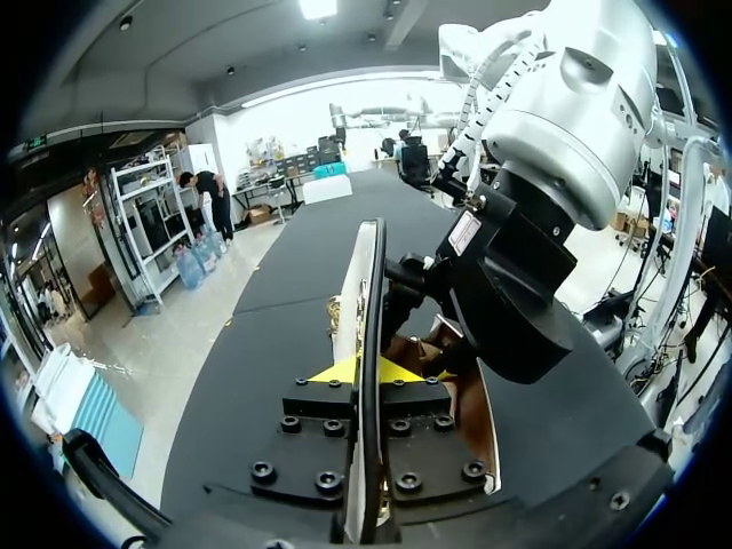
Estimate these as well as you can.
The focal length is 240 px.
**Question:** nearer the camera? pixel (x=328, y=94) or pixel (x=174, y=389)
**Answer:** pixel (x=174, y=389)

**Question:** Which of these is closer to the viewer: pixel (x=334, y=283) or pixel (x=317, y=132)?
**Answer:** pixel (x=334, y=283)

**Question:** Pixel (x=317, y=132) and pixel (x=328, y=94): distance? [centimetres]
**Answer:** 98.2 centimetres

